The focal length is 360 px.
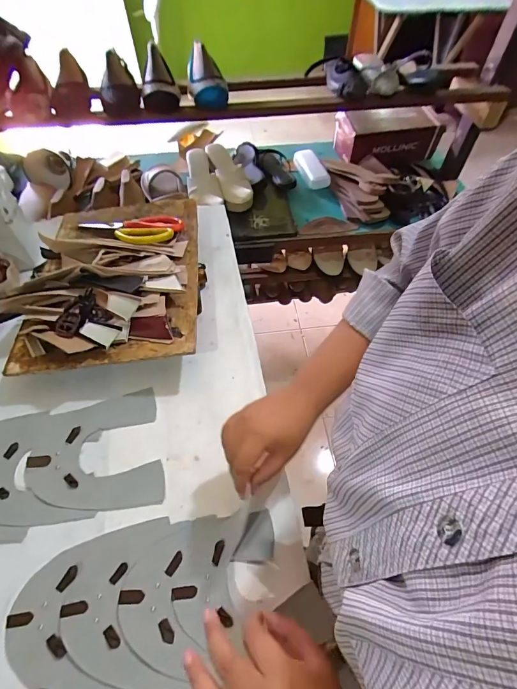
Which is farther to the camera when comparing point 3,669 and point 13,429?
point 13,429

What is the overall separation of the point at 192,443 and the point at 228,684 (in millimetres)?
259

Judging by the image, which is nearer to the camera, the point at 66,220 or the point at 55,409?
the point at 55,409

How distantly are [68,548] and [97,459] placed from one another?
101 mm

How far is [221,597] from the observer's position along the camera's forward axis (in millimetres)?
380

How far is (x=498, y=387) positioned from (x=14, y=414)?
55.8 centimetres

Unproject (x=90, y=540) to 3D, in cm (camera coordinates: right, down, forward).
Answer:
(-19.3, 22.5, 41.5)

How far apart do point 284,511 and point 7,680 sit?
1.013ft

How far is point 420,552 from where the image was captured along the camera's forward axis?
17.7 cm

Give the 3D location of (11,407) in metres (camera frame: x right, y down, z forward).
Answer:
(-0.342, 0.088, 0.503)

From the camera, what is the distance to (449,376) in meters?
0.195

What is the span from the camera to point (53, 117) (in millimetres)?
755

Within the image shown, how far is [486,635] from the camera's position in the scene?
13.2 centimetres

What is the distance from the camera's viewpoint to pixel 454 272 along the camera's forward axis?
0.224 m

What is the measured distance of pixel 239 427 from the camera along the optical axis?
0.355 meters

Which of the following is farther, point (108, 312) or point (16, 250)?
point (16, 250)

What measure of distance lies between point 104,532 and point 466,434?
41.1 centimetres

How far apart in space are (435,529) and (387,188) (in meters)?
0.942

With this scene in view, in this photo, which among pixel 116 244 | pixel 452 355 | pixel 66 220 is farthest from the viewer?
pixel 66 220

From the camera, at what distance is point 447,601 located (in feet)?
0.524

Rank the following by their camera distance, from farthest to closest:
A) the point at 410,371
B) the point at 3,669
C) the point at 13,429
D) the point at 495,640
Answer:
the point at 13,429, the point at 3,669, the point at 410,371, the point at 495,640

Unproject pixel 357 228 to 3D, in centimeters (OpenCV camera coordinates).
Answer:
(26.2, -30.6, 95.7)

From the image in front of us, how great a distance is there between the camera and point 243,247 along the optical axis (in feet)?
3.088
